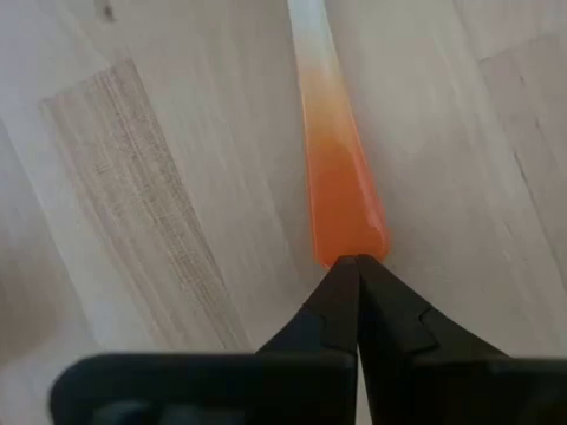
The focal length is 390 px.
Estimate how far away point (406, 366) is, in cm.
6.1
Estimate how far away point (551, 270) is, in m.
0.094
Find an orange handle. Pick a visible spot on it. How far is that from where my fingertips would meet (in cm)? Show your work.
Where the fingertips would meet: pixel (356, 277), depth ≈ 10.9 cm
Orange handle: pixel (350, 234), depth ≈ 9.6 cm
Ahead = object depth - fingertip depth = 9.6 - 10.9 = -1.3 cm
Right of the fingertips ≈ -0.3 cm
Down from the fingertips ≈ -1.3 cm
Total distance = sqrt(ahead^2 + right^2 + down^2) = sqrt((-1.3)^2 + (-0.3)^2 + (-1.3)^2) = 1.9 cm
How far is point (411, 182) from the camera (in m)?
0.096
